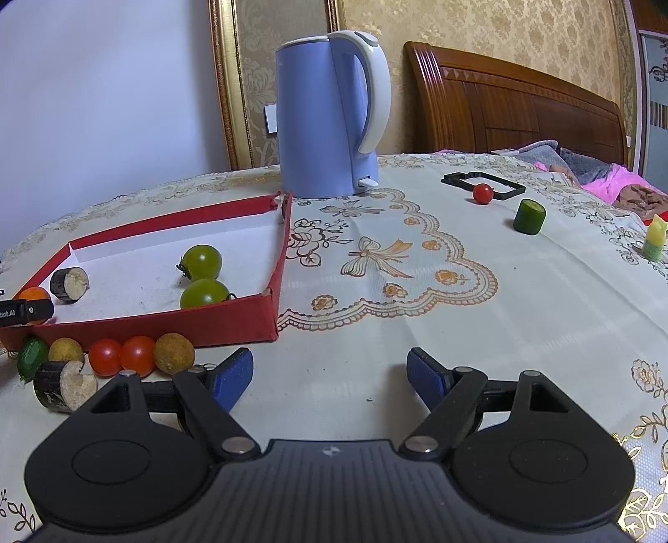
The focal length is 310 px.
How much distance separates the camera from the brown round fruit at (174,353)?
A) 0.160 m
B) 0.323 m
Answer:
A
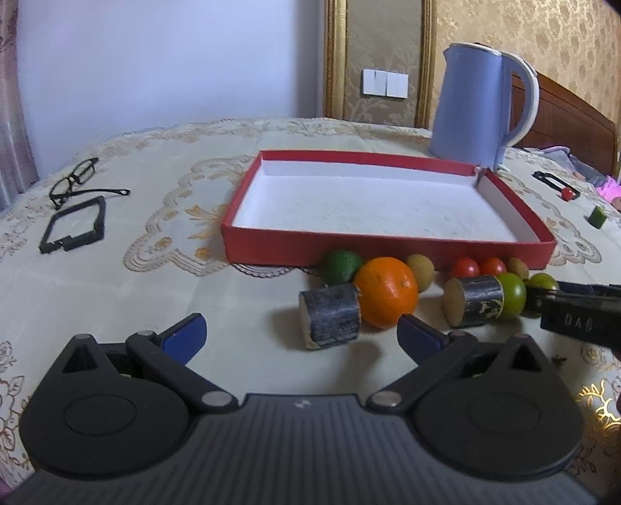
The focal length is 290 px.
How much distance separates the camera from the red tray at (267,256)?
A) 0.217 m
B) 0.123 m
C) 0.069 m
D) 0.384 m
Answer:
A
